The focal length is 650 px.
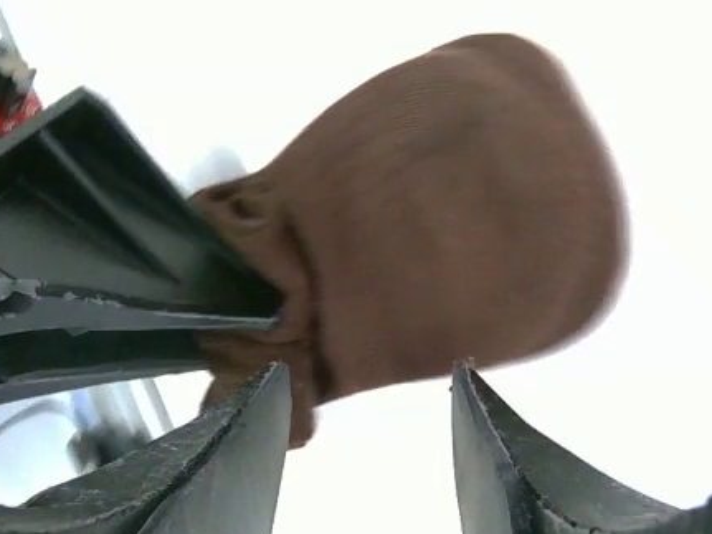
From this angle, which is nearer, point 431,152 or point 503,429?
point 503,429

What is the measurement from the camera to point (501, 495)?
79 millimetres

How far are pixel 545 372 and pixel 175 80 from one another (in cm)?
15.5

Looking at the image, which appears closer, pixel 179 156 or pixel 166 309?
pixel 166 309

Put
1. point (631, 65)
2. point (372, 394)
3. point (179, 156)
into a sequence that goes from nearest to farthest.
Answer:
1. point (631, 65)
2. point (372, 394)
3. point (179, 156)

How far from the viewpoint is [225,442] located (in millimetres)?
99

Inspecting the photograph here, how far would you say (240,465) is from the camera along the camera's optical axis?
0.10m

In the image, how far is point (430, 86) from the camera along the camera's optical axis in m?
0.16

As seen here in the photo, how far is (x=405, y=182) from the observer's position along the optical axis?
0.17 metres

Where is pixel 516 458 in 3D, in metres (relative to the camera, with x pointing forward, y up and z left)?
(0.090, -0.027, -0.023)

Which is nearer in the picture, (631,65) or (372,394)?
(631,65)

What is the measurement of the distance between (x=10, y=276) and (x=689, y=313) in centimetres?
14.9

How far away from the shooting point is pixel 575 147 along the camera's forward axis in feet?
0.48

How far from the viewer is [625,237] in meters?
0.15

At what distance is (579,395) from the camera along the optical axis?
16.8 centimetres

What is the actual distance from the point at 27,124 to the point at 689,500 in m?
0.18

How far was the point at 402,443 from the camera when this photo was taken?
21.7 cm

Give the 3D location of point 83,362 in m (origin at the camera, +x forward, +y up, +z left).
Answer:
(0.178, -0.026, 0.073)

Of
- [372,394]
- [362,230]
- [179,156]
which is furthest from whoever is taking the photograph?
[179,156]

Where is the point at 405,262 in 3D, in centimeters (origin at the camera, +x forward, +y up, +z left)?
(17.9, 0.1, -1.4)

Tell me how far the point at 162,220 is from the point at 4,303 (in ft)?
0.16

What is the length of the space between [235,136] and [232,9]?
0.04 m

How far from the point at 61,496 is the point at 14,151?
0.10 meters
